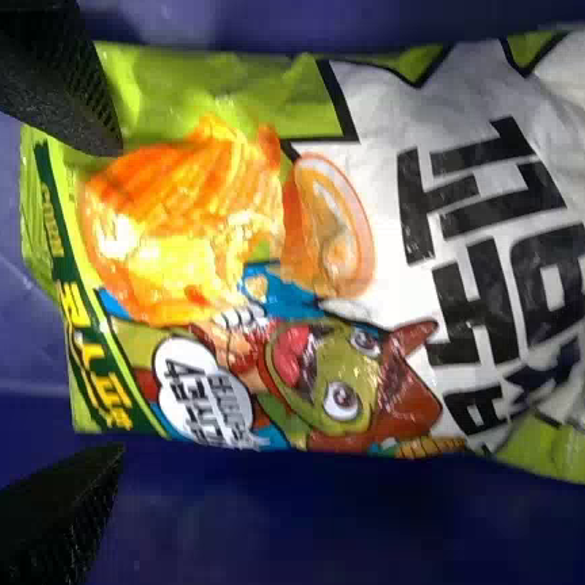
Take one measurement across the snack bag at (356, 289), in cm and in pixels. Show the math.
True size ≈ 13.6 cm
Opposite edges: (340, 451), (380, 55)
Size in pixels = sqrt((380 - 340)^2 + (451 - 55)^2) = 398 px
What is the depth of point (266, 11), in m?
0.19
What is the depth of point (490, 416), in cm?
18.6
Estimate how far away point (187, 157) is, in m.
0.17
